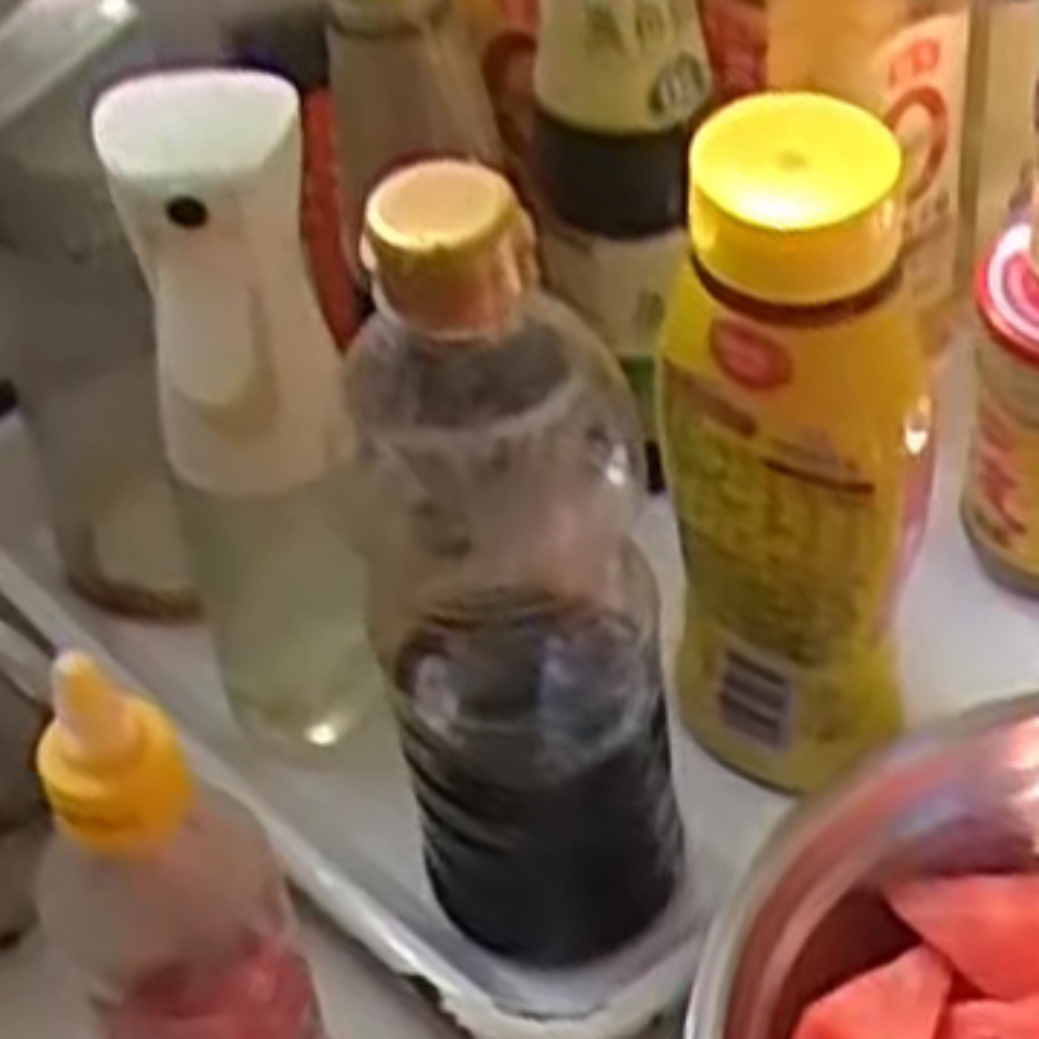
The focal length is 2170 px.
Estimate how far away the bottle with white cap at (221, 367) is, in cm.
60.6
